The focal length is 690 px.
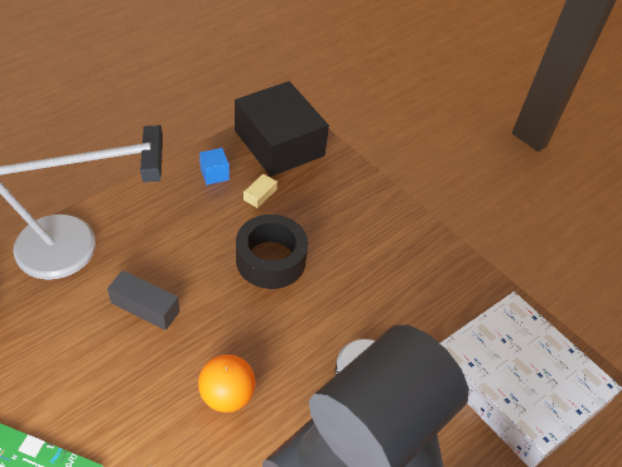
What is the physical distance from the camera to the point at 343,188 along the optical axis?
123.1 cm

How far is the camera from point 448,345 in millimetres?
980

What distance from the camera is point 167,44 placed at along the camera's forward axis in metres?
2.53

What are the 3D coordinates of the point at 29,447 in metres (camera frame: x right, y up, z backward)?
(-0.366, -0.278, -0.874)

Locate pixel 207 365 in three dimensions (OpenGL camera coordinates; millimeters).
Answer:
(-139, -177, -920)

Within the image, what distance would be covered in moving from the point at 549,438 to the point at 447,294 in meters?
0.28

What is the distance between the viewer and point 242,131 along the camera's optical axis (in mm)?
1269

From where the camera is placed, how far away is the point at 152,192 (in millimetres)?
1189

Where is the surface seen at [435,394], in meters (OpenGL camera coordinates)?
(0.099, -0.128, -0.553)

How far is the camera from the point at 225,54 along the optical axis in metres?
2.52

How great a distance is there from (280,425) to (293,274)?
24.1 centimetres

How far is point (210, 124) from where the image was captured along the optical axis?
227.6cm

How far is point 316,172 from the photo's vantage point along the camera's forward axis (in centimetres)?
125.2

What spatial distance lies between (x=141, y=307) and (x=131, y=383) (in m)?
0.11

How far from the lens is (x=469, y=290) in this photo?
3.643ft
